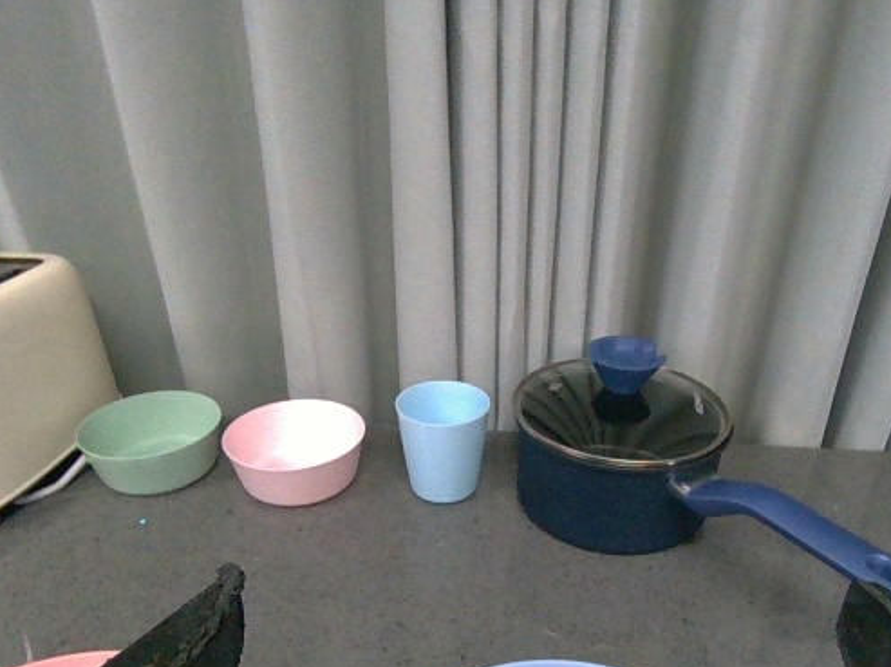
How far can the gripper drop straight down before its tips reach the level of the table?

approx. 27.8 centimeters

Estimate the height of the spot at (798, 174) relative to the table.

approx. 24.6 centimeters

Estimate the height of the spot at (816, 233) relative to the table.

approx. 20.3 centimeters

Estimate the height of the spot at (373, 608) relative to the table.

approx. 0.0 centimeters

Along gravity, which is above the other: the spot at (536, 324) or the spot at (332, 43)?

the spot at (332, 43)

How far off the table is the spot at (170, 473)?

approx. 2.0 centimeters

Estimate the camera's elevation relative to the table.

approx. 34.7 centimeters

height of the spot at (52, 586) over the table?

approx. 0.0 centimeters

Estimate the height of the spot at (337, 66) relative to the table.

approx. 32.1 centimeters

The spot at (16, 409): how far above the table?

approx. 7.8 centimeters

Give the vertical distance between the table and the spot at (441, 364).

approx. 7.4 centimeters

